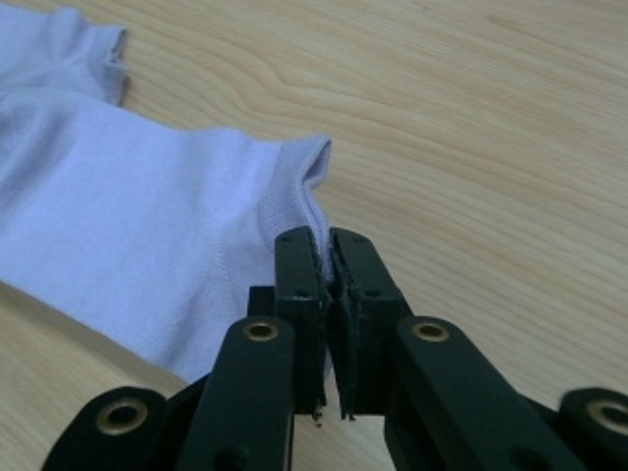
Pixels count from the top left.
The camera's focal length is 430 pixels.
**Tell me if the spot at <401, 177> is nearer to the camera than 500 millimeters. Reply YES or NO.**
YES.

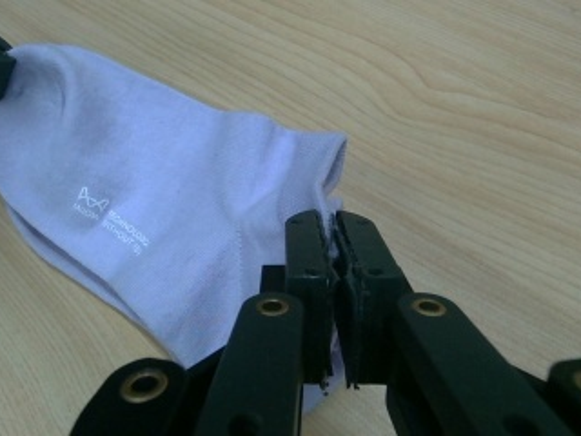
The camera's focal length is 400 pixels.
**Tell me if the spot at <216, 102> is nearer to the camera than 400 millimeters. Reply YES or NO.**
YES.

